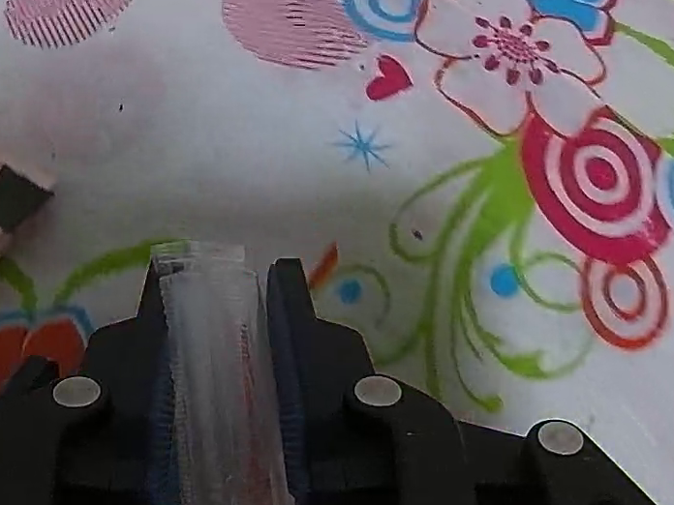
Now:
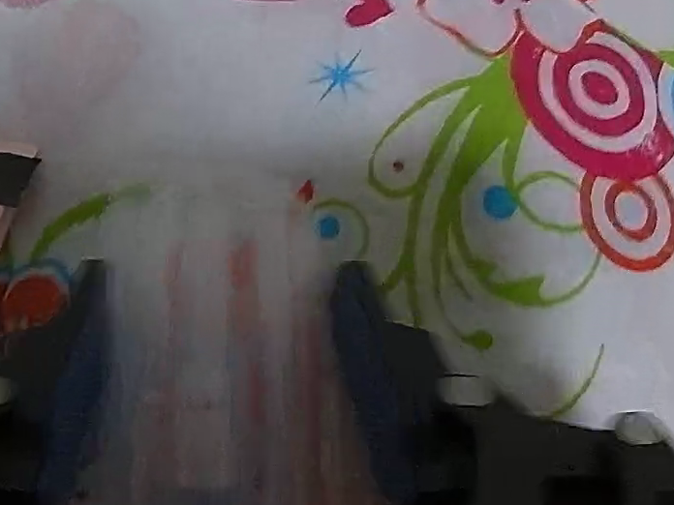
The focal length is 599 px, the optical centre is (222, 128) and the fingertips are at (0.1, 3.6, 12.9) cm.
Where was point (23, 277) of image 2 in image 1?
[43, 323]
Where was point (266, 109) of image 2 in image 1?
[288, 175]
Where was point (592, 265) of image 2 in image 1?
[587, 342]
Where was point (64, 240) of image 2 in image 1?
[87, 289]
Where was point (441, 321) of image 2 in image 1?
[456, 384]
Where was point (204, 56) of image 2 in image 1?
[226, 117]
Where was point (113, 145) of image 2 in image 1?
[133, 200]
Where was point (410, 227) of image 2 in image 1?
[428, 297]
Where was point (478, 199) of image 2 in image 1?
[487, 277]
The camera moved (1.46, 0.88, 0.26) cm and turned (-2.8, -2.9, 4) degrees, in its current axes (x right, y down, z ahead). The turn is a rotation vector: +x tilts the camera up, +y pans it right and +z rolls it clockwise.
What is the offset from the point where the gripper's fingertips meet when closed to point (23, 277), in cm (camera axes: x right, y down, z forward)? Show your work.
In image 1: (43, 323)
Lens distortion: large, but it mostly cancels out here
Corrected for the turn = (43, 323) rotated by (2.8, 2.9, -4) degrees = (90, 299)
Shift in x = 90 - 23 = 67 px
Pixels from centre = 90 - 222 = -132 px
Depth = (focal length * move right - pixels from centre * move ahead) / shift = (599 * 1.46 - (-132) * 0.26) / 67 = (874.54 - (-34.32)) / 67 = 908.86 / 67 = 13.6 cm
Right of the camera ~ -4.8 cm
Down from the camera ~ 3.6 cm
Offset = (right, down, depth) - fingertips = (-4.8, 3.6, 13.6) - (0.1, 3.6, 12.9) = (-4.9, 0.0, 0.7) cm
Would the fingertips close on that exact spot? maybe
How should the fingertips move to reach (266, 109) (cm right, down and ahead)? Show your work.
In image 1: (288, 175)
Lens distortion: small
Corrected for the turn = (288, 175) rotated by (2.8, 2.9, -4) degrees = (321, 140)
Shift in x = 321 - 266 = 55 px
Pixels from centre = 321 - 222 = 99 px
Depth = (focal length * move right - pixels from centre * move ahead) / shift = (599 * 1.46 - 99 * 0.26) / 55 = (874.54 - 25.74) / 55 = 848.8 / 55 = 15.4 cm
Right of the camera = (x - centre x) * depth / focal length = (266 - 222) * 15.4 / 599 = 1.1 cm
Down from the camera = (y - centre y) * depth / focal length = (109 - 128) * 15.4 / 599 = -0.5 cm
Offset = (right, down, depth) - fingertips = (1.1, -0.5, 15.4) - (0.1, 3.6, 12.9) = (1.0, -4.1, 2.5) cm
Would the fingertips close on that exact spot? no
